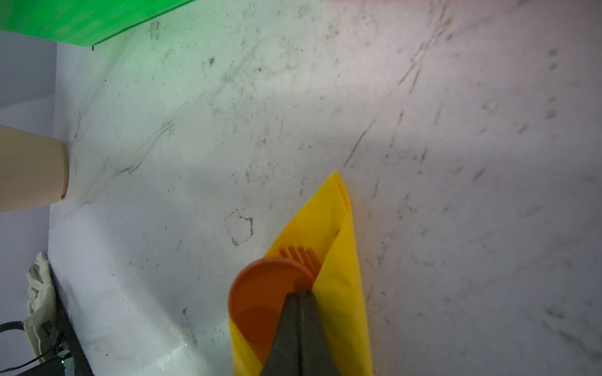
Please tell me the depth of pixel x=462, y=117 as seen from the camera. 7.2 centimetres
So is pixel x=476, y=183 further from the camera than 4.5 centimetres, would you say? Yes
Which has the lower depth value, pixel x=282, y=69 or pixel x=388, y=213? Pixel x=388, y=213
